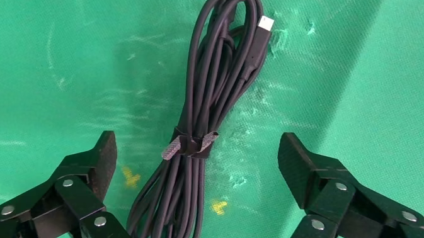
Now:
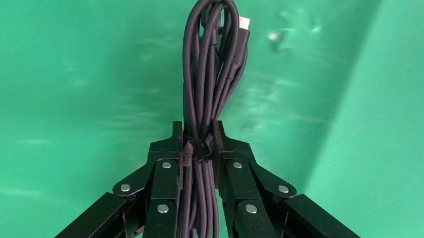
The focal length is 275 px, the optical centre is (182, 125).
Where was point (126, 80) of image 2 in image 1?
[110, 80]
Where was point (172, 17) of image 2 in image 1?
[160, 15]
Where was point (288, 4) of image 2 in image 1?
[283, 3]
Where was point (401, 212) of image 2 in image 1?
hidden
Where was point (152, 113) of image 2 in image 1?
[138, 115]
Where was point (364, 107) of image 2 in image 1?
[359, 113]
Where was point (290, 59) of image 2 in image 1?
[283, 62]
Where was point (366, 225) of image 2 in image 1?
hidden
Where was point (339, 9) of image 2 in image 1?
[336, 11]
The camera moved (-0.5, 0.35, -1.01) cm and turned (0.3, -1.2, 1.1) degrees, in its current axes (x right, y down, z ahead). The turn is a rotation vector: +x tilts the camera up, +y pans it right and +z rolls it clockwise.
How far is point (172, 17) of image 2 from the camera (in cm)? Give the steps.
In image 1: (160, 15)
Lens distortion: small
Corrected for the turn = (160, 15) rotated by (-0.3, 1.2, -1.1) degrees = (164, 17)
Shift in x = 164 - 172 = -8 px, too small to triangulate
Estimated depth: about 18.7 cm
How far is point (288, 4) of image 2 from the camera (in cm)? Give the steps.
In image 1: (283, 3)
Lens distortion: small
Corrected for the turn = (283, 3) rotated by (-0.3, 1.2, -1.1) degrees = (287, 2)
Shift in y = 2 - 4 = -2 px, too small to triangulate
Estimated depth: about 18.2 cm
